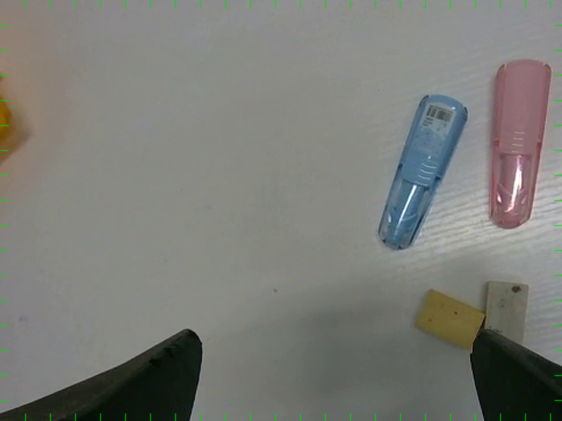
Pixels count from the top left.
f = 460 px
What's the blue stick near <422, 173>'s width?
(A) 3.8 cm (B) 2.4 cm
(B)
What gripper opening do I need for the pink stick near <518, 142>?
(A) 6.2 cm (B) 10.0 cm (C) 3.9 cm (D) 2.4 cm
(D)
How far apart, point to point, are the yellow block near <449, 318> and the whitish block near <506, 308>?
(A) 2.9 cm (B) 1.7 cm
(A)
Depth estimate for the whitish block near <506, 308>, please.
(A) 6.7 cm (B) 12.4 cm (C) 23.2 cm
(C)
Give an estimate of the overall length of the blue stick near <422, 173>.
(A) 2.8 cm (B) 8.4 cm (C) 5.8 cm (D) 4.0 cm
(B)
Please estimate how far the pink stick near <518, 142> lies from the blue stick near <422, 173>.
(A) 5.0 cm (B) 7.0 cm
(A)
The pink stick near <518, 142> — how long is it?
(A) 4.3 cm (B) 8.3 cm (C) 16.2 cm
(B)
